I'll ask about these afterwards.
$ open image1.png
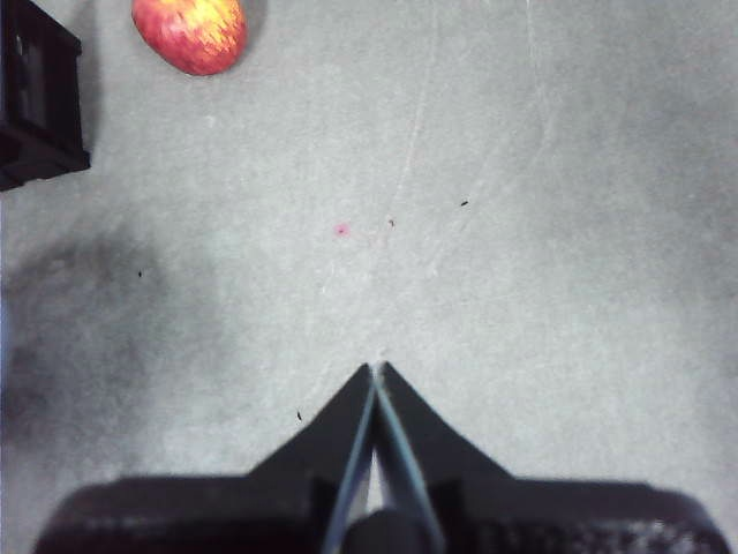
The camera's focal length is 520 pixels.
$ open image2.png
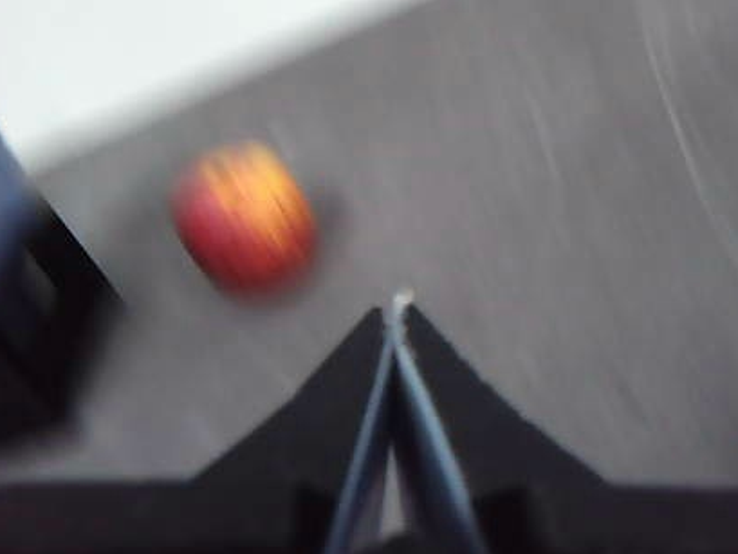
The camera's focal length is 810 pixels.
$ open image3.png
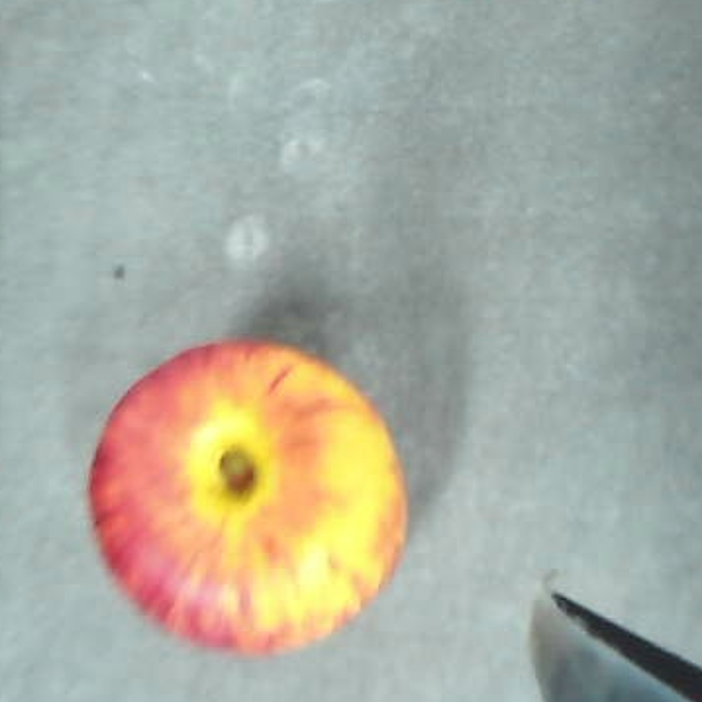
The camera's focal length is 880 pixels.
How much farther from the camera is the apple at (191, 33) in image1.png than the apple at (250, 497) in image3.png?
176 mm

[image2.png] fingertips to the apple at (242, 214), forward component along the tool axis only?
~283 mm

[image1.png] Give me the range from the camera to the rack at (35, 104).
~374 mm

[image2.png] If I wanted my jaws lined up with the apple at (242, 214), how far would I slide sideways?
82 mm left

